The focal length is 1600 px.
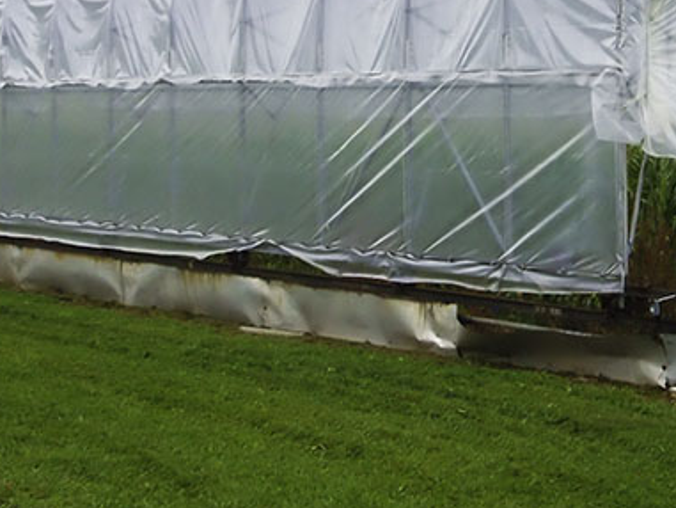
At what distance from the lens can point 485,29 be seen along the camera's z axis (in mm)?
10162

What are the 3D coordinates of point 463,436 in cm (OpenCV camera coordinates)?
(60, 87, 766)

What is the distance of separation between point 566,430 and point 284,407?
1.56m

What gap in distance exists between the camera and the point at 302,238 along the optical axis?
38.9 feet

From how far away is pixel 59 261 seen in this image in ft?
47.6

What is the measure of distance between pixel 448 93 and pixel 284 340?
6.91 ft

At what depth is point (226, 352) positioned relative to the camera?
10.5m

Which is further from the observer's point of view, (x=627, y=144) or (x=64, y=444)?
(x=627, y=144)

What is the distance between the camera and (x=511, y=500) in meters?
6.42

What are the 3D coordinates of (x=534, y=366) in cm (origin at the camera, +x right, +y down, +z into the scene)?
(121, 69, 976)

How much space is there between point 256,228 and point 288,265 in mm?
372

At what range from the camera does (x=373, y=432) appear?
25.6ft

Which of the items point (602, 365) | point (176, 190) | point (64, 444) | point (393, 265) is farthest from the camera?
point (176, 190)

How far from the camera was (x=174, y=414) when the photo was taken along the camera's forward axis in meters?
8.32

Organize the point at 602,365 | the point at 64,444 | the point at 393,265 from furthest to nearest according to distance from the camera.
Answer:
the point at 393,265
the point at 602,365
the point at 64,444

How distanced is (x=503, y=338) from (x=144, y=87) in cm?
475

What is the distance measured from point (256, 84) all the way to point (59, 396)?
3.99m

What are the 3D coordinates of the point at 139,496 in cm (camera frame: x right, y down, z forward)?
(-78, 97, 664)

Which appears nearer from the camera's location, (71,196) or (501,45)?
(501,45)

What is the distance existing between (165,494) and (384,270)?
179 inches

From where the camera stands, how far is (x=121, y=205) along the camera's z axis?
45.3 ft

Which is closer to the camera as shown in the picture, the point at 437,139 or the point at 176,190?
the point at 437,139

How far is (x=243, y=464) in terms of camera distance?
7135 mm
